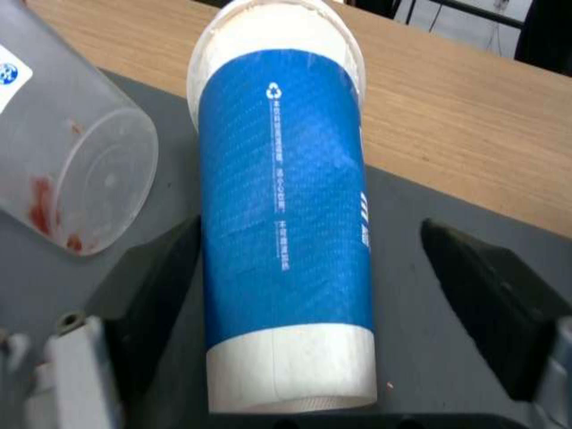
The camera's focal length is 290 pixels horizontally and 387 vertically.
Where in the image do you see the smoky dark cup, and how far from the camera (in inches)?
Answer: I can't see the smoky dark cup here.
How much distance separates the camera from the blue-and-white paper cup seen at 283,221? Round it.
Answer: Along the camera's viewing axis, the blue-and-white paper cup seen at 283,221 is 4 inches out.
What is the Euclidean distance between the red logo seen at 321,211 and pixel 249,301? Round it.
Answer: I can't tell, because I don't see any red logo.
